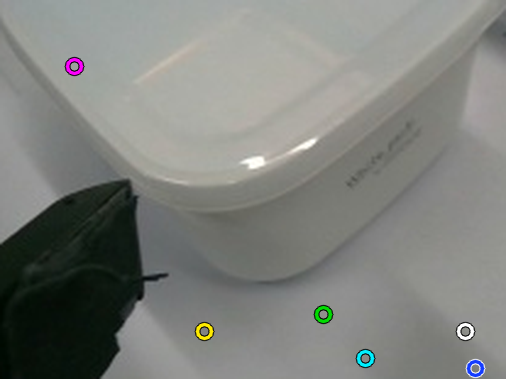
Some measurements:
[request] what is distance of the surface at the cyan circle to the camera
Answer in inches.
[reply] around 5.9 inches
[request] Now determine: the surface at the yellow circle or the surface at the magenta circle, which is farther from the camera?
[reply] the surface at the yellow circle
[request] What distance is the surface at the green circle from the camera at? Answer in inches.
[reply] around 6.2 inches
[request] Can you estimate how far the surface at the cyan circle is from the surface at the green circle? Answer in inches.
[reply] around 0.7 inches
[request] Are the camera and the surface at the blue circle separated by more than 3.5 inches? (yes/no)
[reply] yes
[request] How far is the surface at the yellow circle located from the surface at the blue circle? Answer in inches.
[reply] around 3.1 inches
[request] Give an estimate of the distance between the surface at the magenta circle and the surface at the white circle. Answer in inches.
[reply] around 5.0 inches
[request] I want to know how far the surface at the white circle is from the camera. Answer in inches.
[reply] around 5.7 inches
